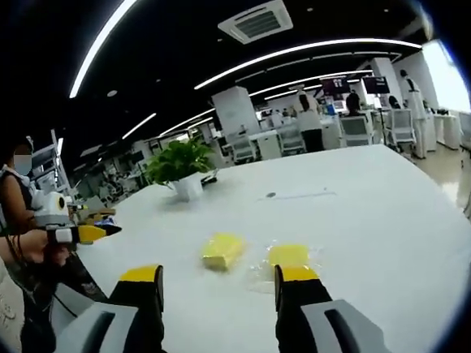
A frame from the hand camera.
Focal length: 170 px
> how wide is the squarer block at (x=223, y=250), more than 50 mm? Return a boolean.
true
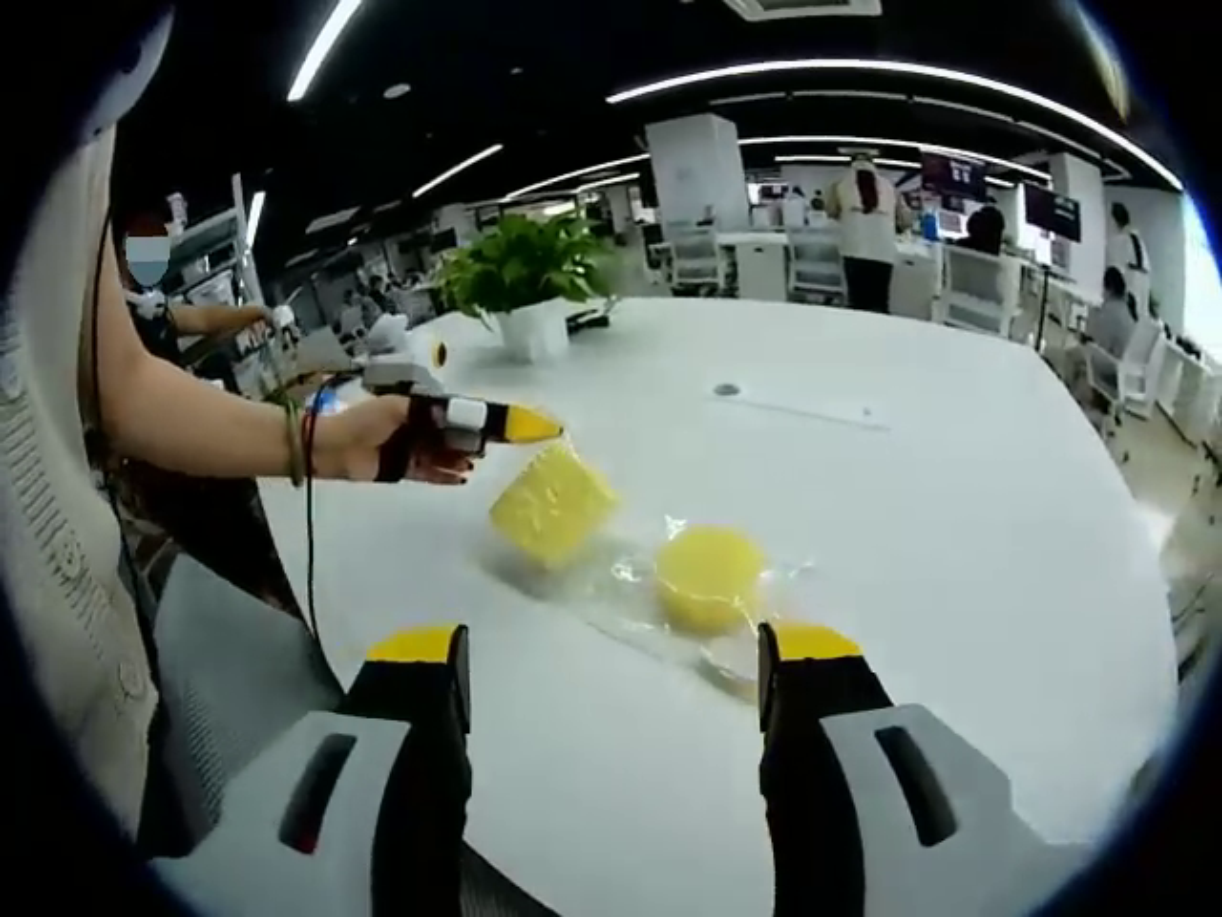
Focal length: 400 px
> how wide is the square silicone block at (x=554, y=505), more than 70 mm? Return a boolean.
true
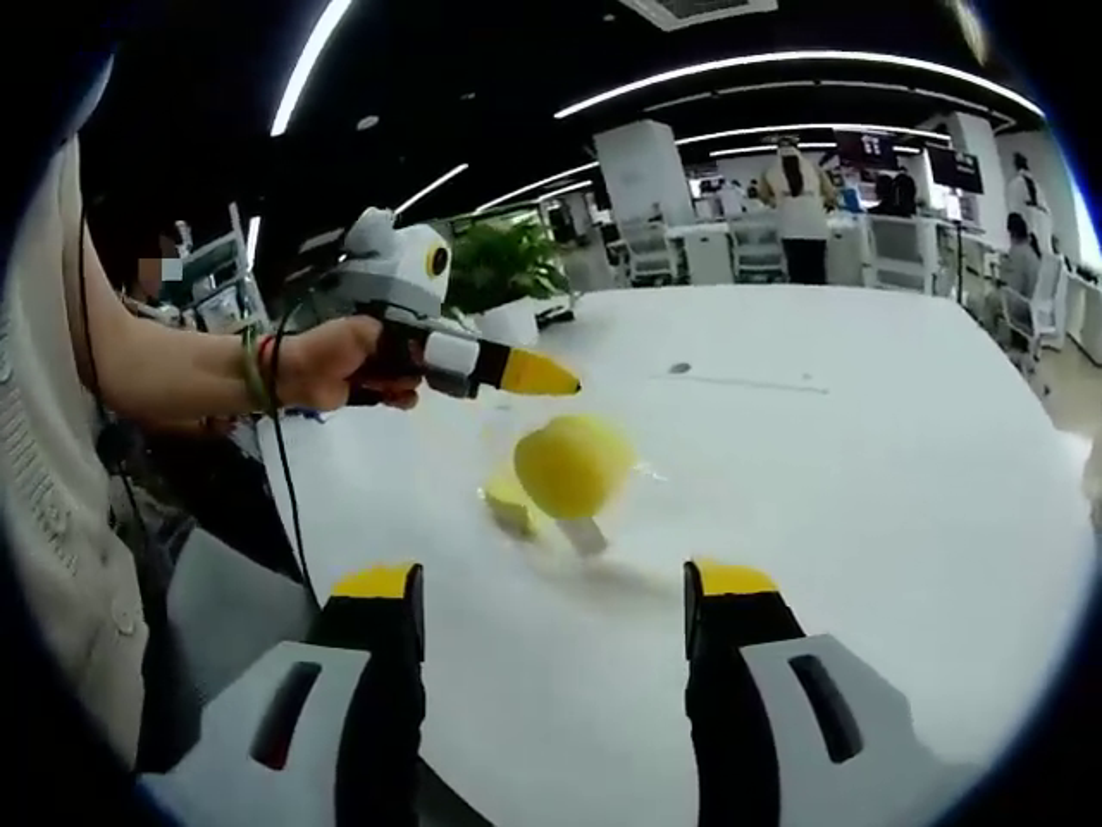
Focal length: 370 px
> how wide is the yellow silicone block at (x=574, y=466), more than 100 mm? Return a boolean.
false
